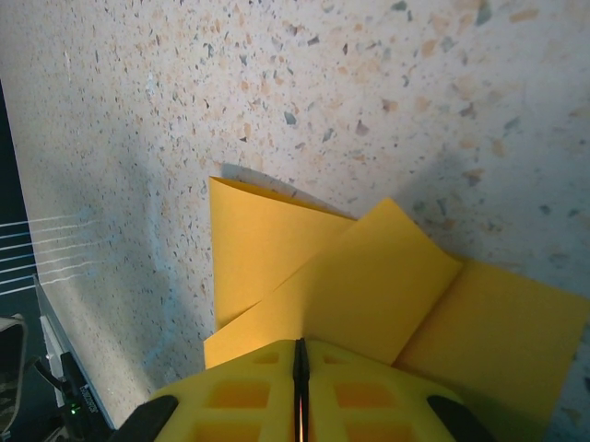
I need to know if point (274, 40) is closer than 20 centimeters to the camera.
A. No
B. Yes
B.

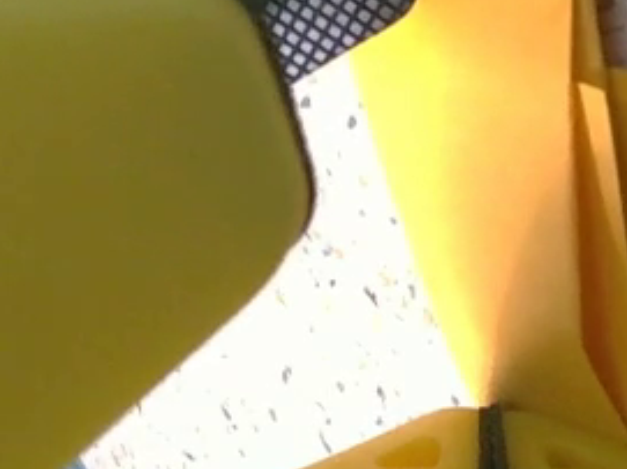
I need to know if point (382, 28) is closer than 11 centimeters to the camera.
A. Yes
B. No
A.

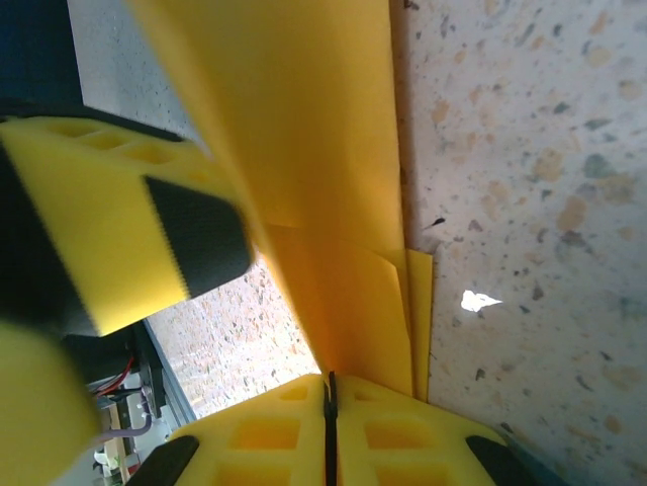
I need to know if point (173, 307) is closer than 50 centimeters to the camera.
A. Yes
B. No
A.

